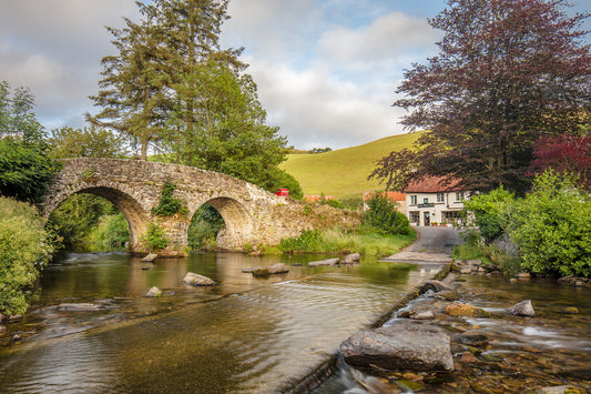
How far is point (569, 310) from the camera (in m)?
5.453
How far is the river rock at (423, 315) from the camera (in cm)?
503.9
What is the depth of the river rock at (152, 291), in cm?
664.5
